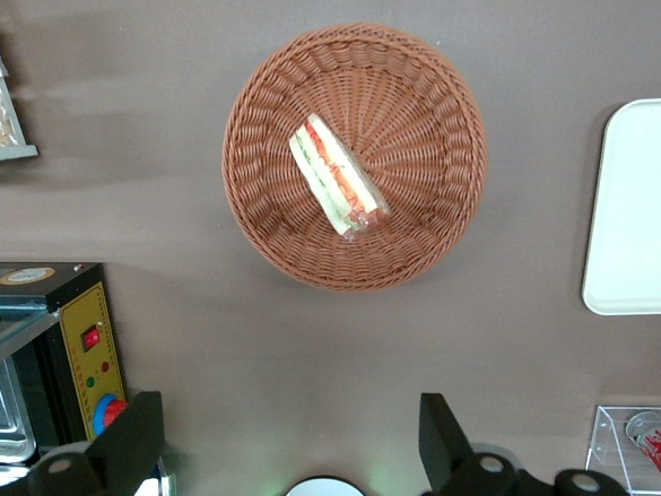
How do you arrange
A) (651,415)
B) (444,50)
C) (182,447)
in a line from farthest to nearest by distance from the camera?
(182,447) → (651,415) → (444,50)

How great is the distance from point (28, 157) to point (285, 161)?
13.28 inches

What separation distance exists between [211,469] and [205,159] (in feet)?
1.622

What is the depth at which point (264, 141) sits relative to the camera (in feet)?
1.731

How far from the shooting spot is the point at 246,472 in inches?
27.43

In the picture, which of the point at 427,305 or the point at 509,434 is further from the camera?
the point at 509,434

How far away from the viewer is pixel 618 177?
527 millimetres

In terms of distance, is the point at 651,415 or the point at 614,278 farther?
the point at 651,415

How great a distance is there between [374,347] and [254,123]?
13.30 inches

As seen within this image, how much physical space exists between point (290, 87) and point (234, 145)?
3.69 inches

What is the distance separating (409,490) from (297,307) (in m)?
0.360

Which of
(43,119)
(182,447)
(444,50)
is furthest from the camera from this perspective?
(182,447)

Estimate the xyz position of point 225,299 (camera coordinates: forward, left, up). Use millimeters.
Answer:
(608, 146, -73)

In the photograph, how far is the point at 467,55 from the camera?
1.637 feet

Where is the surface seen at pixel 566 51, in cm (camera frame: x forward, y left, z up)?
(49.2, -26.3, 21.9)

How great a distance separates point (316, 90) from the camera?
50.8 cm

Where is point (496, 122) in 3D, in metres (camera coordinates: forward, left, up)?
(0.518, -0.195, 0.147)

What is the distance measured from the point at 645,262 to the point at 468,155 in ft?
0.938

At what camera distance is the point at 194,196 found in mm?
566

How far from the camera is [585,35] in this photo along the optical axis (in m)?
0.486

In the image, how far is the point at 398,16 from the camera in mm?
492

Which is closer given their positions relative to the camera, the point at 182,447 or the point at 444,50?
the point at 444,50

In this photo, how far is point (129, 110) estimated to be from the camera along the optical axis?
539mm
